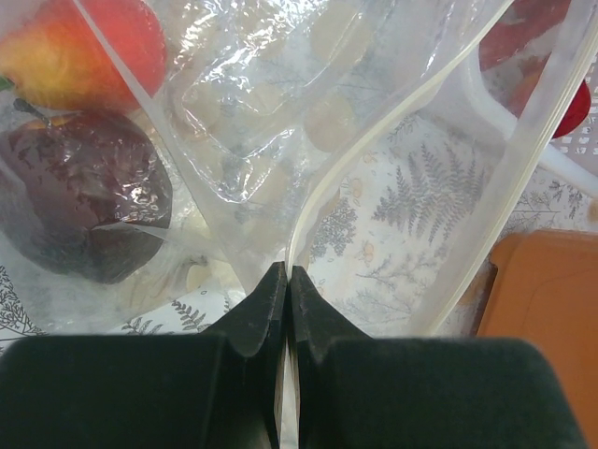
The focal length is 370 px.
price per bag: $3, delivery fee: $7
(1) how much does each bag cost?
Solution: $3 per bag
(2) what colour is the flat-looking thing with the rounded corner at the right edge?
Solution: it's a brownish orange.
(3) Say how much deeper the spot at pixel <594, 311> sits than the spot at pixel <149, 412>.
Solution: 281 mm.
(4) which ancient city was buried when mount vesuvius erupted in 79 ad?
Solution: pompeii was buried by that eruption, along with nearby towns like herculaneum.
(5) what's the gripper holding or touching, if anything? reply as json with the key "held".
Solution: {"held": "clear plastic sheet or bag"}
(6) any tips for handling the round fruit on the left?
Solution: grip gently so it doesn't bruise
